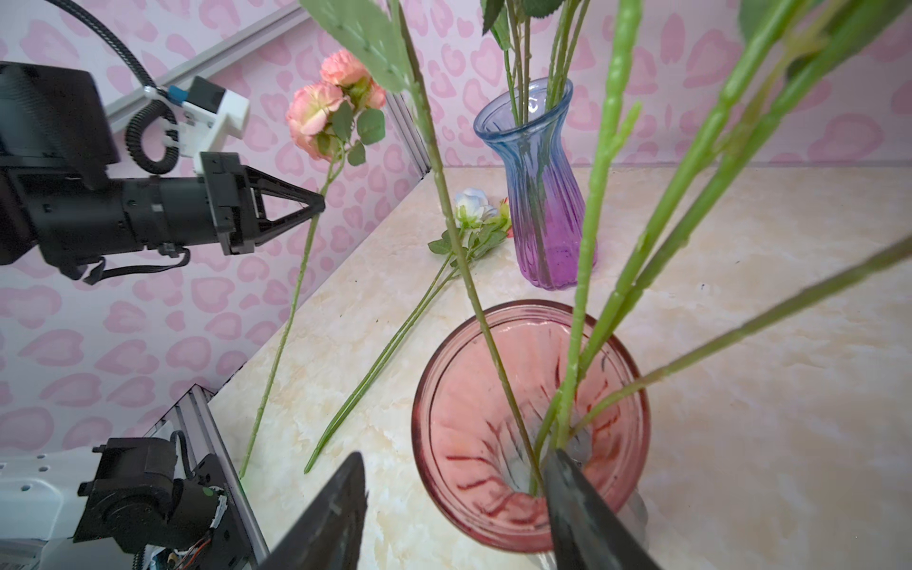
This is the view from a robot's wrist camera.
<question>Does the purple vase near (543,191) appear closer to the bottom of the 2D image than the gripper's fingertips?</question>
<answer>No.</answer>
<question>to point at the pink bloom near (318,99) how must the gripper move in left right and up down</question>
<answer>Translate 13.7 cm to the left and 10.1 cm up.</answer>
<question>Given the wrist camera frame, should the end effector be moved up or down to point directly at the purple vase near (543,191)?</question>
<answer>Up, as the camera sees it.</answer>
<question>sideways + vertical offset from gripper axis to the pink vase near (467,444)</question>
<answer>To line the gripper up with the pink vase near (467,444) in its own frame, it should move 0.8 cm to the right and 4.6 cm down.</answer>
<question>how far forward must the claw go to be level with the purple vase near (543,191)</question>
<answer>29.7 cm ahead.</answer>
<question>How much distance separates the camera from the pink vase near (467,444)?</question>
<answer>15.4 cm or so.</answer>
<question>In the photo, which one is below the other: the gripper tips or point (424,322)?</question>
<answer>The gripper tips appear below point (424,322) in the photo.</answer>
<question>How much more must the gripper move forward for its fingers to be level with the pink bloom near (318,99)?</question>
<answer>Still 31.9 cm.</answer>
